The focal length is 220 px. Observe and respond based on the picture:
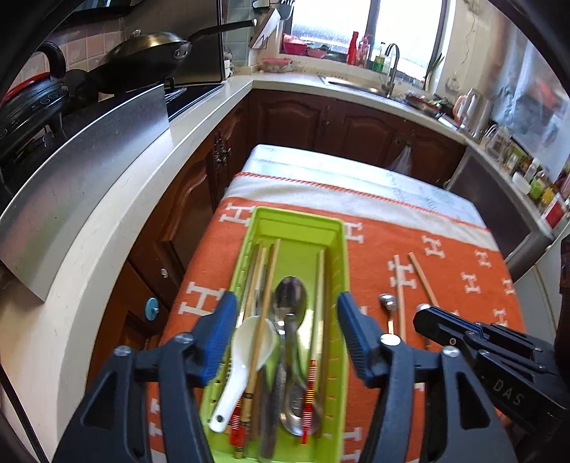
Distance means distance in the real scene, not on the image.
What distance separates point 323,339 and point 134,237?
237 mm

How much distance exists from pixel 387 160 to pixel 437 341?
1015 millimetres

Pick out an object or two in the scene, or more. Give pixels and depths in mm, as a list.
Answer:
- green tray (337,256): 261 mm
- large steel spoon (290,299): 224 mm
- white ceramic spoon (246,356): 182 mm

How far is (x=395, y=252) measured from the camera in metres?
0.315

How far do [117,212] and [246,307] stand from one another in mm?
176

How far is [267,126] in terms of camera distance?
0.846 m

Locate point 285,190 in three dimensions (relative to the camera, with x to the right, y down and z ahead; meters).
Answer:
(0.002, -0.090, 0.375)

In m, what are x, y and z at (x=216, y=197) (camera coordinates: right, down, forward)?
(-0.188, -0.124, 0.581)

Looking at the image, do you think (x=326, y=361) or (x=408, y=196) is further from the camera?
(x=408, y=196)

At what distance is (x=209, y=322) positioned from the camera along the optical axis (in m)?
0.088

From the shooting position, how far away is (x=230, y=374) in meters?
0.175

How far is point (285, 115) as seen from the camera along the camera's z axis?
0.803 meters

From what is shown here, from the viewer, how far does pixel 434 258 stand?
31.7 cm

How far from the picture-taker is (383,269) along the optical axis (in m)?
0.292

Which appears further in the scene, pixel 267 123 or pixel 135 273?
pixel 267 123

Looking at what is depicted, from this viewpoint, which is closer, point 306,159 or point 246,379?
point 246,379

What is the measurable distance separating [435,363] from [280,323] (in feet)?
0.550

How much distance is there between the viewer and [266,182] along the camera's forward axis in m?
0.382
